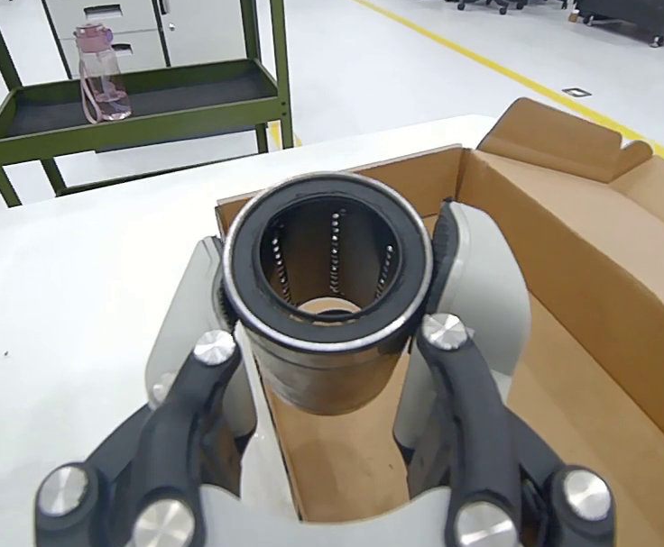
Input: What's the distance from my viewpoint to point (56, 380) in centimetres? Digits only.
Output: 29.5
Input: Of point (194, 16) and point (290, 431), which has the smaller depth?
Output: point (290, 431)
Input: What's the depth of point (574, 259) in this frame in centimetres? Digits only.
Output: 27.3
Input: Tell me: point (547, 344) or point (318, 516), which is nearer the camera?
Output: point (318, 516)
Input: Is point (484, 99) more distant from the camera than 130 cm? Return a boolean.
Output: true
